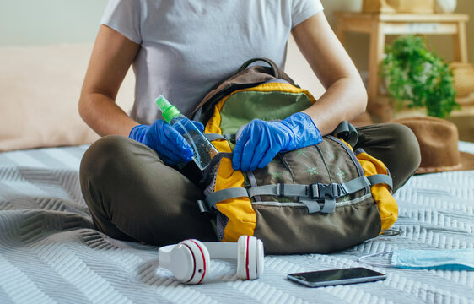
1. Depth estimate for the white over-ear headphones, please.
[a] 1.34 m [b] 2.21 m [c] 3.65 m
a
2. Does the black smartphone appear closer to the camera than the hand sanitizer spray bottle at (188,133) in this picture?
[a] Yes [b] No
a
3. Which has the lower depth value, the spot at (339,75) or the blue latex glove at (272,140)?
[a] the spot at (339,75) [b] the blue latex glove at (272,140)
b
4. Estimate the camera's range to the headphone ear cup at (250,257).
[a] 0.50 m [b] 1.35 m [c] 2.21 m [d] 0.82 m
b
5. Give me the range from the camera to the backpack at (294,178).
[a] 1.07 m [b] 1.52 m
b
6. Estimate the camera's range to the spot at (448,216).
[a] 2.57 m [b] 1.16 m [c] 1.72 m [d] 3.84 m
c
